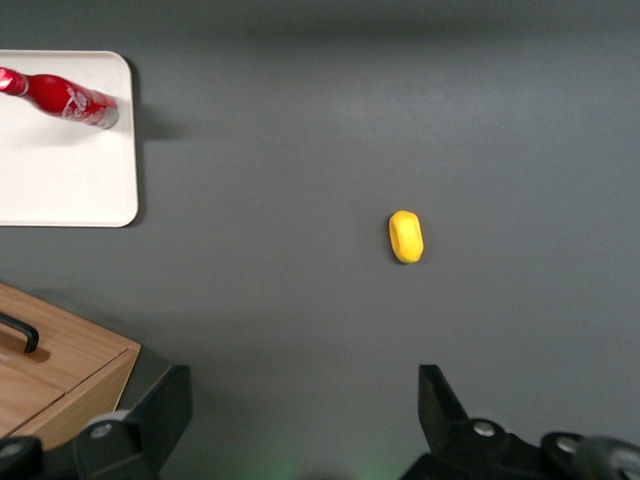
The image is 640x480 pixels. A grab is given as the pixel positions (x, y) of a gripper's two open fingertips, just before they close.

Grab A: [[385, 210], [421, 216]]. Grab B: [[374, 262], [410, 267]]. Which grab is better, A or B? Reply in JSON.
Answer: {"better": "A", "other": "slips"}

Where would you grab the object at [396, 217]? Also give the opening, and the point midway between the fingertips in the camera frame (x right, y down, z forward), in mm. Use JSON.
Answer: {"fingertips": [[384, 239], [424, 231]], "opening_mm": 63, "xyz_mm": [125, -7, 608]}

